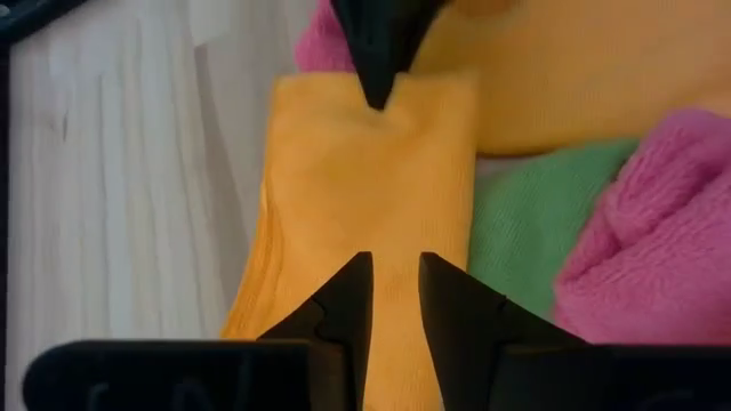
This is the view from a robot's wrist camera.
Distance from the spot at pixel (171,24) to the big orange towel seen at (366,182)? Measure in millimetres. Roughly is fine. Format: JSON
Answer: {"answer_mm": 264}
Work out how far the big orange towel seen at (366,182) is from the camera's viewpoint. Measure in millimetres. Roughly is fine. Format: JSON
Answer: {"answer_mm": 230}
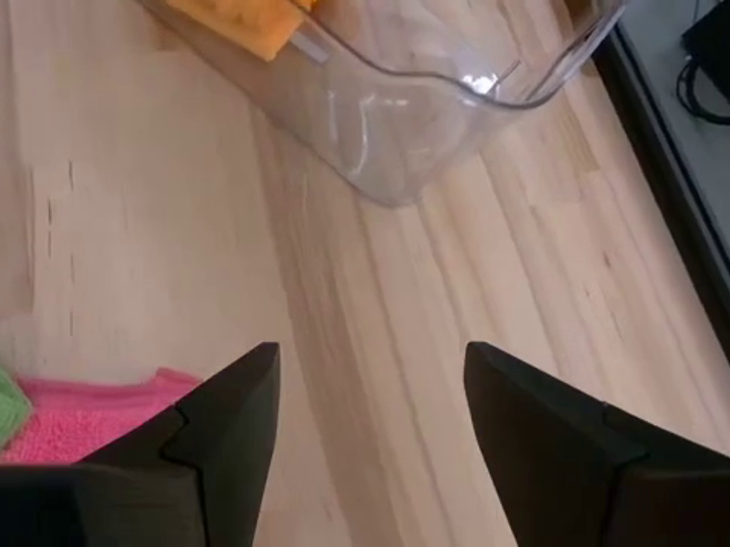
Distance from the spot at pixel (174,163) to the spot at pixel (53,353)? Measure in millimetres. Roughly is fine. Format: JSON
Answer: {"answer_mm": 107}
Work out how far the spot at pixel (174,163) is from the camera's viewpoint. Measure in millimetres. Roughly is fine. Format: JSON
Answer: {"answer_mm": 247}
